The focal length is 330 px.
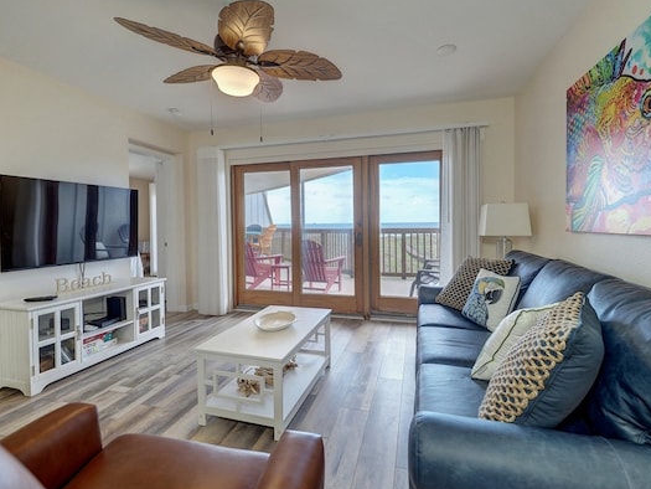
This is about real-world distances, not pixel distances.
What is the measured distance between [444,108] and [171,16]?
274 centimetres

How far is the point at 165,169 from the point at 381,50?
3179mm

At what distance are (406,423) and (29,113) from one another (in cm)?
357

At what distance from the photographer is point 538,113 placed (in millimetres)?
2764

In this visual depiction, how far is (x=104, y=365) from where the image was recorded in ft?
8.84

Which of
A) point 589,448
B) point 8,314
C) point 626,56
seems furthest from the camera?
point 8,314

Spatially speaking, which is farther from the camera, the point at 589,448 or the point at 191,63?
the point at 191,63

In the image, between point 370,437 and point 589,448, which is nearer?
point 589,448

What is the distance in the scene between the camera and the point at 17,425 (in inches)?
74.4

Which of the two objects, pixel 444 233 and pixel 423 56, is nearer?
pixel 423 56

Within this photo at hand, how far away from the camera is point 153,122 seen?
3744 mm

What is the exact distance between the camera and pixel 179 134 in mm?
4187

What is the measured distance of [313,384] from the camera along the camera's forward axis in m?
2.25

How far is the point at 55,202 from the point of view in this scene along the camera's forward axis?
2.57 metres

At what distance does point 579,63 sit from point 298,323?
246 centimetres

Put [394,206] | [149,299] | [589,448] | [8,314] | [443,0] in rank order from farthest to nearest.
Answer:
[394,206] > [149,299] > [8,314] > [443,0] > [589,448]

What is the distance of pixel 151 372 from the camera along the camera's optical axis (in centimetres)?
257

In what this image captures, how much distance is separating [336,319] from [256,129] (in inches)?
102

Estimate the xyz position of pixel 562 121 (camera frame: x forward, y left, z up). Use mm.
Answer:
(2307, -1656, 867)

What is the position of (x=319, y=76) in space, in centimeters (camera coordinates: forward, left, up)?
(191, 4, 100)

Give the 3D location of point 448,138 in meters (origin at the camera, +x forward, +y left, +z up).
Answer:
(3.47, -1.30, 1.13)

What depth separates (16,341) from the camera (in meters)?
2.22

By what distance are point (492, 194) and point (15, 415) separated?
4.28 meters
